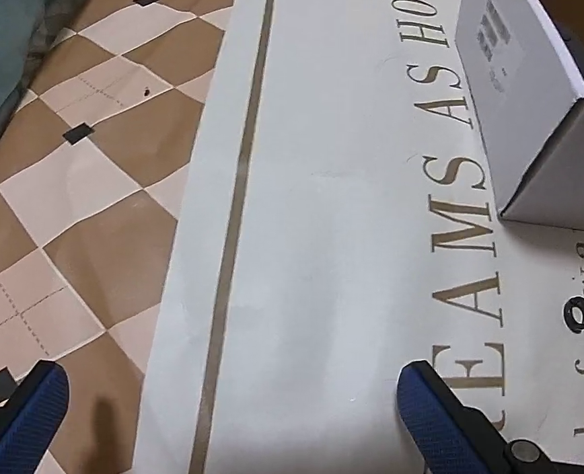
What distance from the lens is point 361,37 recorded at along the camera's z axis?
20.0cm

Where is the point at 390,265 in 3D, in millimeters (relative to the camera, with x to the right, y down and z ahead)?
(35, 10, 144)

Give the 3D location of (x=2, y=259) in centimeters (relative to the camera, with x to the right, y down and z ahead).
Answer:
(-12.4, 1.0, 14.6)

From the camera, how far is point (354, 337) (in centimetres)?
13.3

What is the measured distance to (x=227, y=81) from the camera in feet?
0.609

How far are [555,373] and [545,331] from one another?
1.6 centimetres

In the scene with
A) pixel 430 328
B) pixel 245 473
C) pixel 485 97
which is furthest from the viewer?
pixel 485 97

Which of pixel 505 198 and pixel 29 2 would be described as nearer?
pixel 505 198

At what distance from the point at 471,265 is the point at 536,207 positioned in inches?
1.39

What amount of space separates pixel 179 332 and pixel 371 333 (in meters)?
0.065

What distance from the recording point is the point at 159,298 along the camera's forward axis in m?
0.139

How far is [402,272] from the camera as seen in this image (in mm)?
143

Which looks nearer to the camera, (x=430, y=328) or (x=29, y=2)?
(x=430, y=328)

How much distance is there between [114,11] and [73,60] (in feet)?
0.167

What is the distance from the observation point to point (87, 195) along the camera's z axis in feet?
0.520

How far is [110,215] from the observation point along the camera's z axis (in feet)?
0.506

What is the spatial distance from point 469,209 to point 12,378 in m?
0.190

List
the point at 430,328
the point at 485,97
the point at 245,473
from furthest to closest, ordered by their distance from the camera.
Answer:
the point at 485,97, the point at 430,328, the point at 245,473

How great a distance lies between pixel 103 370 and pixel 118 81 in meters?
0.145

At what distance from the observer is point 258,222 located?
0.152 m

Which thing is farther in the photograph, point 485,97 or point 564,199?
point 485,97

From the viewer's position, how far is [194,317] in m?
0.136

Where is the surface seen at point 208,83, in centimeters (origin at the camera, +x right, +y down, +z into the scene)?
(-3.8, -7.4, 18.6)
